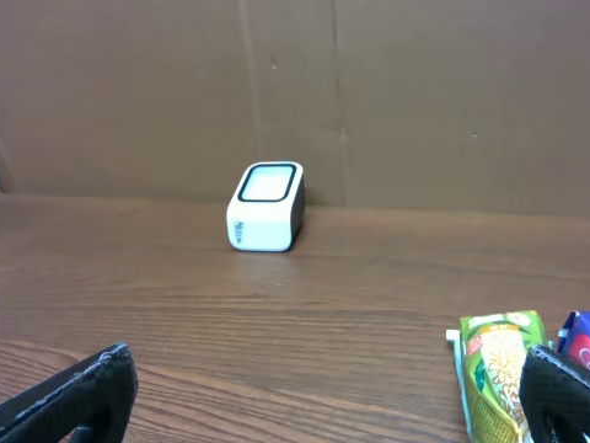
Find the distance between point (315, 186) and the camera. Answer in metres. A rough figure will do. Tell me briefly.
Seen from the camera, point (315, 186) lies at a depth of 0.67 metres.
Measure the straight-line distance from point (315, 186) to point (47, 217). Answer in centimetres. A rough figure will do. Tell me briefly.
In the real scene, point (315, 186) and point (47, 217) are separated by 49 centimetres, point to point.
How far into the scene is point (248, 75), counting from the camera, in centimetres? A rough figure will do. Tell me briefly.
From where the picture was taken, point (248, 75) is about 64 centimetres away.
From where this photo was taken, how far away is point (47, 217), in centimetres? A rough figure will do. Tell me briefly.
The distance from the camera to point (47, 217) is 76 centimetres.
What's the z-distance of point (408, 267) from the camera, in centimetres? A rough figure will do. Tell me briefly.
From the lens, point (408, 267) is about 47 centimetres away.
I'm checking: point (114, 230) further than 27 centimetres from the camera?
Yes
